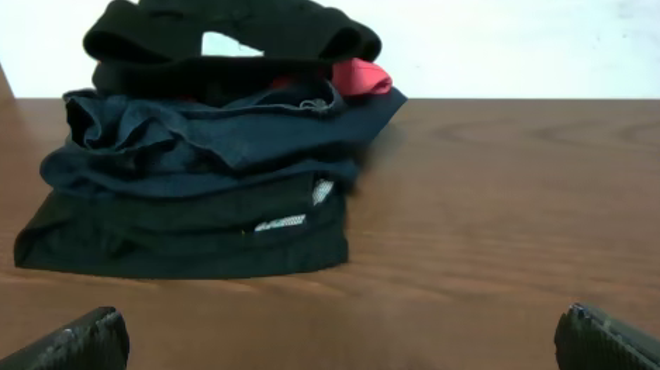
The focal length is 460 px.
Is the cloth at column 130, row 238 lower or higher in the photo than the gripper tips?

In the photo, the cloth at column 130, row 238 appears higher than the gripper tips.

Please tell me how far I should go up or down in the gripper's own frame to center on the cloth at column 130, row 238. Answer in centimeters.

Shift 12.9 centimeters down.

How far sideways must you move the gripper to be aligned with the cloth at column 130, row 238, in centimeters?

16.4 centimeters left, roughly.

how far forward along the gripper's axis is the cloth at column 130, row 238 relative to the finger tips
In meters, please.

Looks like 0.217 meters.

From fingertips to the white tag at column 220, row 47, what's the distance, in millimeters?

Distance is 298 millimeters.

